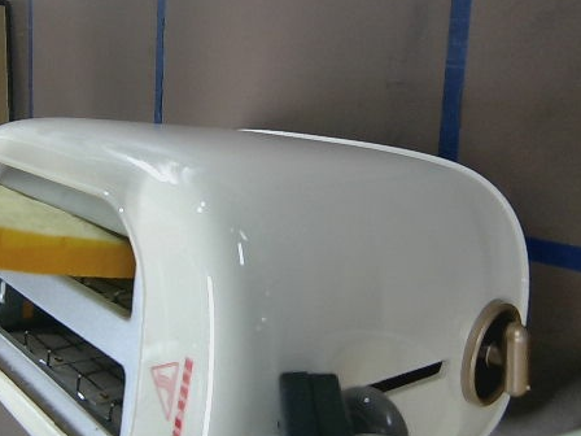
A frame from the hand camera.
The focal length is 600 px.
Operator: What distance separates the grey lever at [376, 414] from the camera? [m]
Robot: Around 0.161 metres.
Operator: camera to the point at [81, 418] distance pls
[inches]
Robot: 8.3 inches, roughly.
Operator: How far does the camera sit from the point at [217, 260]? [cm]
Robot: Estimated at 15.5 centimetres.
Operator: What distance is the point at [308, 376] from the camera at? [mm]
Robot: Roughly 155 millimetres from the viewpoint.
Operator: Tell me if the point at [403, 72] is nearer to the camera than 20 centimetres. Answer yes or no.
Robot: no
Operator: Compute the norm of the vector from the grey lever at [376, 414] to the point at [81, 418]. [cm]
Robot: The distance is about 11.0 centimetres.
